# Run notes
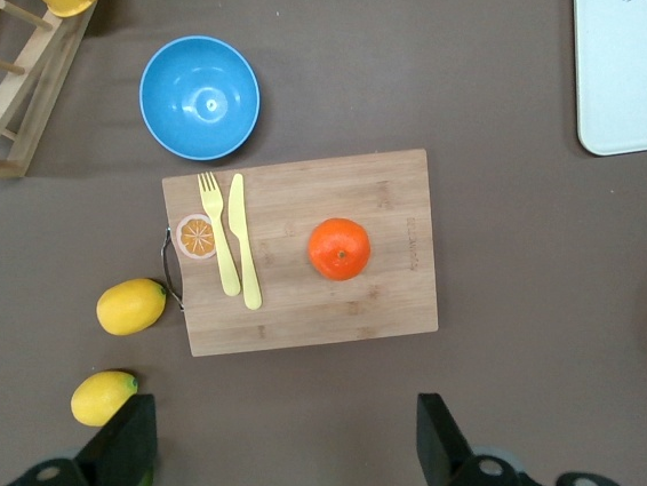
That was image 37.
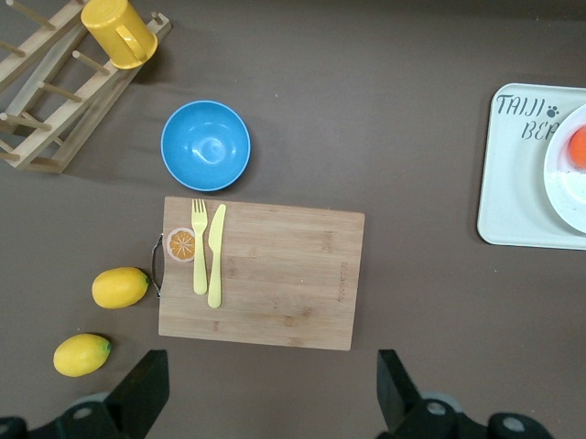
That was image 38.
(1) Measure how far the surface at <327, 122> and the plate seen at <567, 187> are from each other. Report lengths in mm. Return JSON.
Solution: {"answer_mm": 425}
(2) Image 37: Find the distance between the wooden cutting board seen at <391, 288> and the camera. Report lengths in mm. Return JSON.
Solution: {"answer_mm": 578}
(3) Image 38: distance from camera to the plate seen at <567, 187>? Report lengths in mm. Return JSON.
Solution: {"answer_mm": 601}
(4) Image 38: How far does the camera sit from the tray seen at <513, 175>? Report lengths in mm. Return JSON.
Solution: {"answer_mm": 600}
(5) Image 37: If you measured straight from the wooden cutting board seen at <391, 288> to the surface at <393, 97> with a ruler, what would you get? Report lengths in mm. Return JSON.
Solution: {"answer_mm": 242}
